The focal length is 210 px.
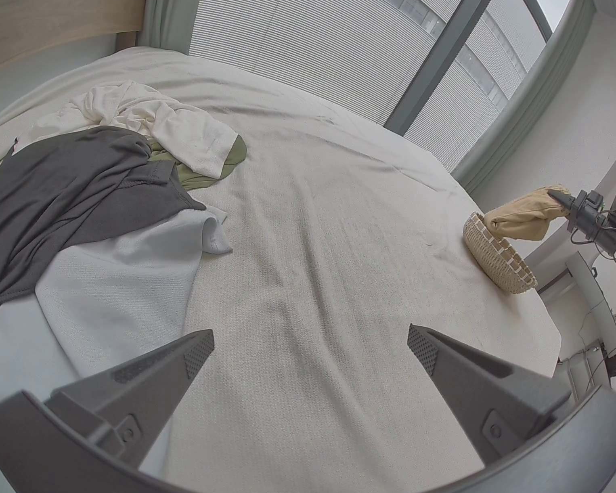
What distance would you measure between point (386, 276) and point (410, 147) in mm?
1048

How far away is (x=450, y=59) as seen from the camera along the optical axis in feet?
2.62

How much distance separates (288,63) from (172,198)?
3.799 ft

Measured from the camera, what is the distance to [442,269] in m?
0.37

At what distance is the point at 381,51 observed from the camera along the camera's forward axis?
87.3 cm

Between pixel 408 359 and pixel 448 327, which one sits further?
pixel 448 327

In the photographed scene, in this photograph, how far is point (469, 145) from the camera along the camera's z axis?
1.33m

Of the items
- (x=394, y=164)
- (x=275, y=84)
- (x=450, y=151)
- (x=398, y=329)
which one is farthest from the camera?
(x=450, y=151)

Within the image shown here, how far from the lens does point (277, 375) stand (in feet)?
0.54

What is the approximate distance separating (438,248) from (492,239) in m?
0.14

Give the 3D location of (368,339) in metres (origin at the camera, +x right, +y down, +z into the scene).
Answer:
(0.067, 0.104, 0.220)

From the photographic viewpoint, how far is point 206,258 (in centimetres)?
20.0

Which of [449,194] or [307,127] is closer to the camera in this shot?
[307,127]

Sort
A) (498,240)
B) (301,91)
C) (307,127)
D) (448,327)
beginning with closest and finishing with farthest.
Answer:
(448,327)
(498,240)
(307,127)
(301,91)

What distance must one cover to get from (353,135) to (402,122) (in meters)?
0.80

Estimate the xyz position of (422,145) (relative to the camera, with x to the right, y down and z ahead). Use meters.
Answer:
(0.854, -0.733, 1.313)

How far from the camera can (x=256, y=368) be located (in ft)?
0.53

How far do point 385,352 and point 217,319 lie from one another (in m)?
0.18

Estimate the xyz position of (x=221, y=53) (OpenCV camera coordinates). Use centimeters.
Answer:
(-45.0, -97.9, 75.6)

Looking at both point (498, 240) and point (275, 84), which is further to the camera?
point (275, 84)

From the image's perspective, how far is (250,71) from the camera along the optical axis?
0.86 metres

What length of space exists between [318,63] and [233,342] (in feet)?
4.33

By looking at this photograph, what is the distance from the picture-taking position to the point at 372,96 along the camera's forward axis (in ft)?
3.60
